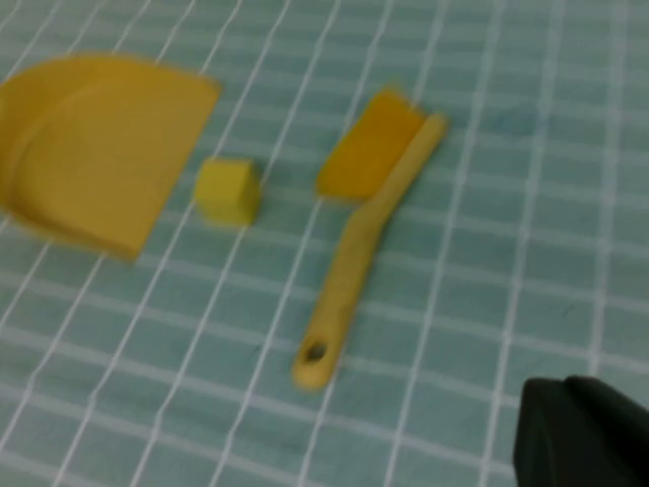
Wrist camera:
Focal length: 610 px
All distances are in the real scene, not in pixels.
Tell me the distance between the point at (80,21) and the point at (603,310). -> 51.1 cm.
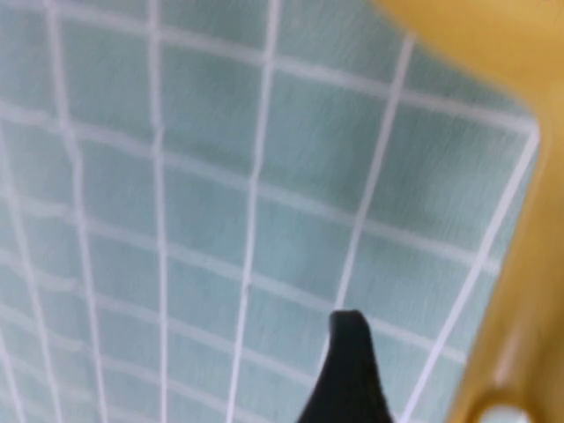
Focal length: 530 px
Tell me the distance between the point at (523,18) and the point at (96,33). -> 17.3 cm.
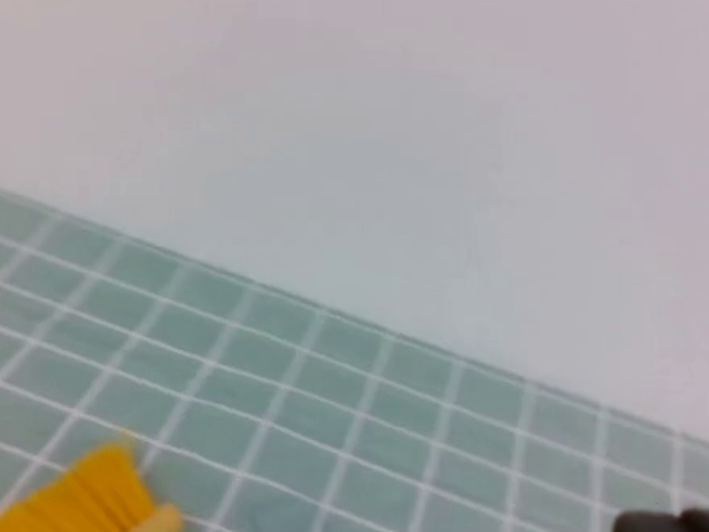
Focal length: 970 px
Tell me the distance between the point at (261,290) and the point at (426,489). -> 17.0 cm.
